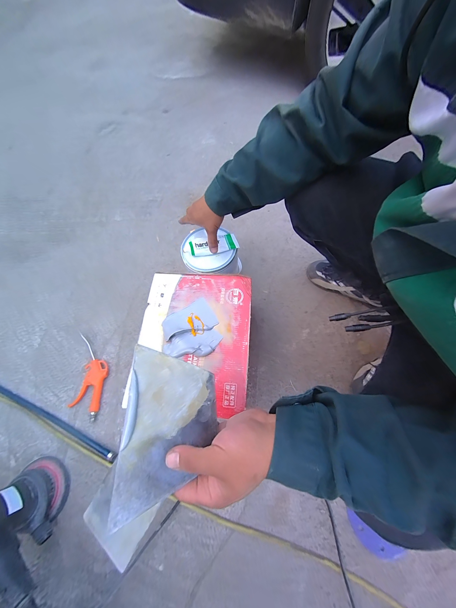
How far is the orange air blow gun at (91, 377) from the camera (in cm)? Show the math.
Edges: (81, 333), (69, 408)
True size ≈ 21.8 cm
Apparent size = √((81 − 69)² + (408 − 333)²) = 76 px
Focal length ≈ 210 px
Distance = focal length × true size / apparent size = 210 × 21.8 / 76 = 60.2 cm
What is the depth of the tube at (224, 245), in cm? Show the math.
Edges: (182, 249), (236, 239)
True size ≈ 14.8 cm
Apparent size = √((236 − 182)² + (249 − 239)²) = 55 px
Distance = focal length × true size / apparent size = 210 × 14.8 / 55 = 56.5 cm
